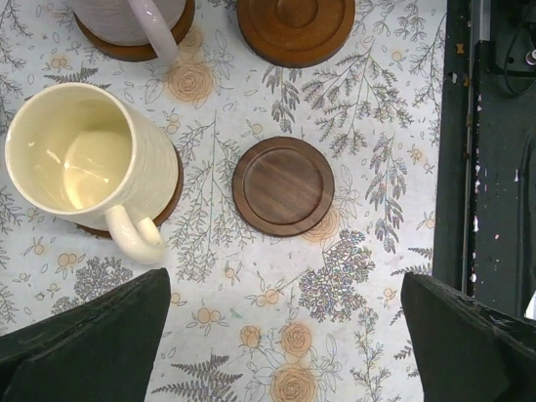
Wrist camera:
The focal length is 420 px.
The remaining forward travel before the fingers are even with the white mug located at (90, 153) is 0.199 m.
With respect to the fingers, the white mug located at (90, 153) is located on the left.
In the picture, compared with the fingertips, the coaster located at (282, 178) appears higher.
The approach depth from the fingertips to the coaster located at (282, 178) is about 0.195 m.
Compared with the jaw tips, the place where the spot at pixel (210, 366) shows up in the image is lower.
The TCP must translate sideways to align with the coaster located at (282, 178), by 0.006 m to the left.
